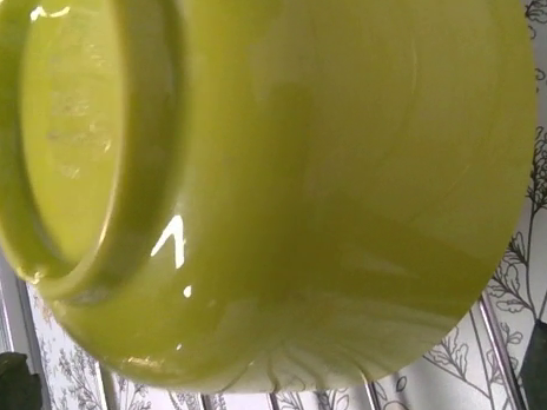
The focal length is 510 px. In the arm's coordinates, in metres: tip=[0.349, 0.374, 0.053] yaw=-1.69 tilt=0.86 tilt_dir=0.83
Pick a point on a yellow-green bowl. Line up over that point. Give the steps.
Yellow-green bowl: at (259, 84)
Where the gripper would land: (281, 380)
Error right in the image ≈ 0.022 m, ignoring height (the point only appears left of the landing spot because of the viewpoint)
Error up in the image ≈ 0.048 m
Image right, in the arm's axes = (cos(yaw), sin(yaw)) = (cos(-1.69), sin(-1.69)) = (-0.119, -0.993)
Image up, in the arm's axes = (-sin(yaw), cos(yaw)) = (0.993, -0.119)
Move = error right × image right + error up × image up = 0.022 × (-0.119, -0.993) + 0.048 × (0.993, -0.119) = (0.045, -0.028) m
New position = tip + move = (0.349, 0.374) + (0.045, -0.028) = (0.394, 0.346) m
Length of the move = √(0.045² + (-0.028)²) = 0.053 m
Lined up to begin with (within 0.02 m)? 0.053 ≥ 0.02, so no
